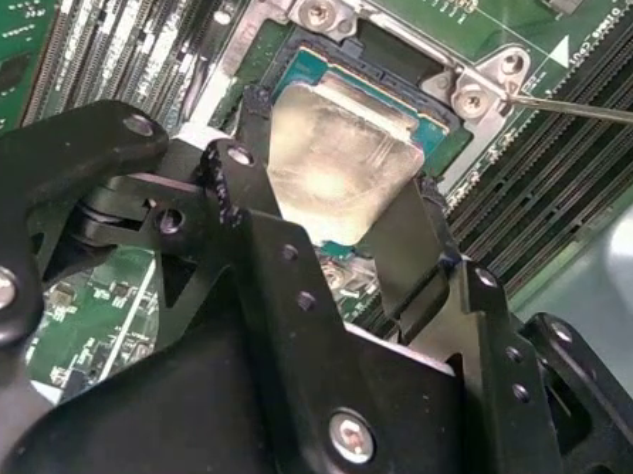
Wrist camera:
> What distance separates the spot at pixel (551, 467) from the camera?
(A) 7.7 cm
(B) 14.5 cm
(A) 7.7 cm
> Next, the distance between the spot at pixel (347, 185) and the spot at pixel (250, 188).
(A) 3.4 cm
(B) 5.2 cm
(B) 5.2 cm
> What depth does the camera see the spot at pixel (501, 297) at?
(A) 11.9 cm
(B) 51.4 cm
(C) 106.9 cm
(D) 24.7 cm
(A) 11.9 cm
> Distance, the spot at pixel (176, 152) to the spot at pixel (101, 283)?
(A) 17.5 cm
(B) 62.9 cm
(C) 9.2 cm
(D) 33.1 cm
(C) 9.2 cm
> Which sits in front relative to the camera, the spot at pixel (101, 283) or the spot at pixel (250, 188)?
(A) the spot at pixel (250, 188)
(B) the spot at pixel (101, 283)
(A) the spot at pixel (250, 188)
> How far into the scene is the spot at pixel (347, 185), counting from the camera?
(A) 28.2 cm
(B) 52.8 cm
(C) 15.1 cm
(C) 15.1 cm
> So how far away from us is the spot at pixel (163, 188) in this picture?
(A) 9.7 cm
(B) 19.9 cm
(A) 9.7 cm
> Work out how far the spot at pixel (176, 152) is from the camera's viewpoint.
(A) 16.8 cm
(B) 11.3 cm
(B) 11.3 cm
